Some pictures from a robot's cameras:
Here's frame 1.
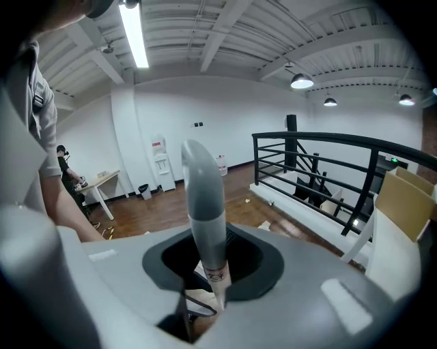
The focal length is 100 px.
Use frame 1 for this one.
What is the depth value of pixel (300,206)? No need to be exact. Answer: 1.0 metres
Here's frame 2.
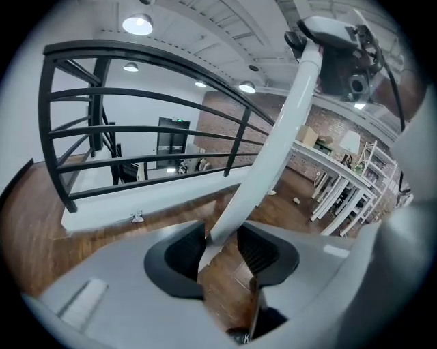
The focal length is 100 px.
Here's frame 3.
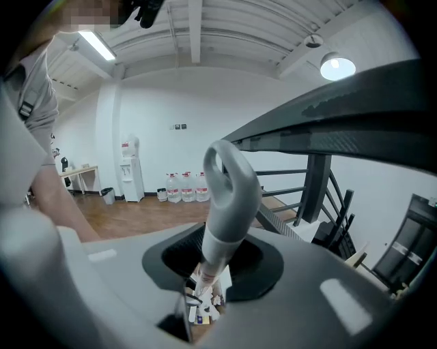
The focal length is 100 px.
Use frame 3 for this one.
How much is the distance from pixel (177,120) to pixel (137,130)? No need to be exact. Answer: 0.9 metres
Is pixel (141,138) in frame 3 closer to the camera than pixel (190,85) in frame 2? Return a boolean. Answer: true
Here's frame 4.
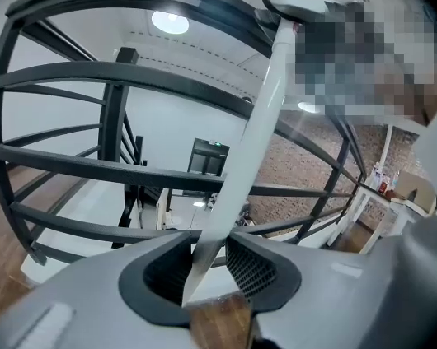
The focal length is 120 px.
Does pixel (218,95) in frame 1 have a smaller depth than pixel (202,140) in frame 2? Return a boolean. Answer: true
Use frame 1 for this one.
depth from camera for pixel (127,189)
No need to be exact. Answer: 2.2 metres
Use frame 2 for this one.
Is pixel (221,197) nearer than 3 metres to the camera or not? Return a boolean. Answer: true
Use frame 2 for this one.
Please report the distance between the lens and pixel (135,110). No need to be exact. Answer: 3.5 metres
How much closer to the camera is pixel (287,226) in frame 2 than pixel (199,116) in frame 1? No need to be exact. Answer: 1.5 metres
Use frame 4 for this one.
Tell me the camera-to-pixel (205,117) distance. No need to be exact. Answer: 5.1 metres
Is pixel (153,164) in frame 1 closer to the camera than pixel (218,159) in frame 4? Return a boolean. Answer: true
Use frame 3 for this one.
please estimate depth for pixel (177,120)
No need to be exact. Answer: 1.8 metres
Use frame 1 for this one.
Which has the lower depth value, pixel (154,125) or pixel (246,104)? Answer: pixel (154,125)
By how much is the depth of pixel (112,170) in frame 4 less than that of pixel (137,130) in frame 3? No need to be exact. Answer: 1.5 metres
